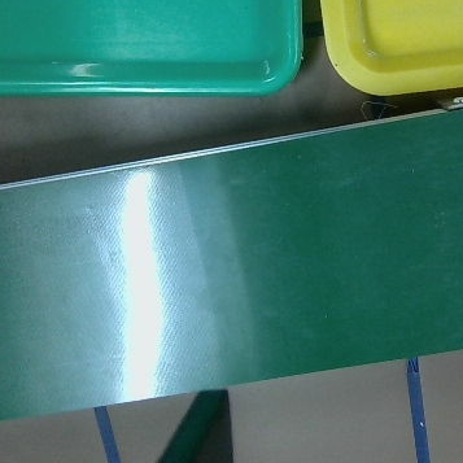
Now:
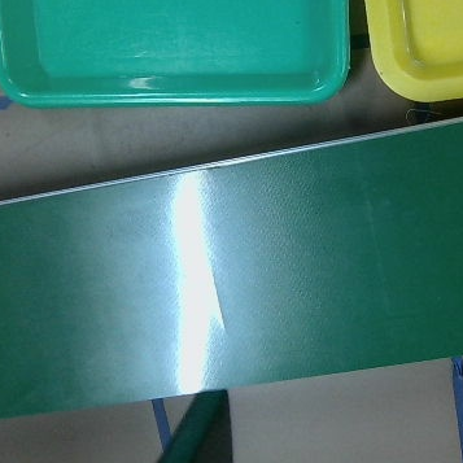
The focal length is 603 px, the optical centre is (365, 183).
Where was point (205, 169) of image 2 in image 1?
[148, 165]
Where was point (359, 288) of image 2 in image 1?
[314, 290]
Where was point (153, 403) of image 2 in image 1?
[96, 412]
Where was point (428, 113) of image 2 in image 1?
[385, 106]
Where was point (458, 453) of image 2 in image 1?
[413, 449]
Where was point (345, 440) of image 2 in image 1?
[298, 440]
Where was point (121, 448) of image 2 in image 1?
[61, 455]
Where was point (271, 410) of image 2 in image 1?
hidden
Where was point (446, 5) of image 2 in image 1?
out of view
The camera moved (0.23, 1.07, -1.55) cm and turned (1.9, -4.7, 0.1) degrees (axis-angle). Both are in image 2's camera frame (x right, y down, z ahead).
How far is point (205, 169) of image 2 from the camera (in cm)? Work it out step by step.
In image 1: (148, 165)
Lens distortion: small
With the camera's turn undone = (148, 165) rotated by (-1.9, 4.7, -0.1) degrees = (202, 186)
Disparity in y = 186 − 169 = 17 px
Pixels from centre = 186 − 183 = 3 px
Depth = (focal length × move down − pixels from centre × move ahead) ÷ disparity = (603 × 1.07 − 3 × (-1.55)) ÷ 17 = (645.21 − (-4.65)) ÷ 17 = 649.86 ÷ 17 = 38.2 cm
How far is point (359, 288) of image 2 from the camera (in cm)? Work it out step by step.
In image 1: (314, 290)
Lens distortion: small
With the camera's turn undone = (314, 290) rotated by (-1.9, 4.7, -0.1) degrees = (364, 310)
Disparity in y = 310 − 288 = 22 px
Pixels from centre = 310 − 183 = 127 px
Depth = (focal length × move down − pixels from centre × move ahead) ÷ disparity = (603 × 1.07 − 127 × (-1.55)) ÷ 22 = (645.21 − (-196.85)) ÷ 22 = 842.06 ÷ 22 = 38.3 cm
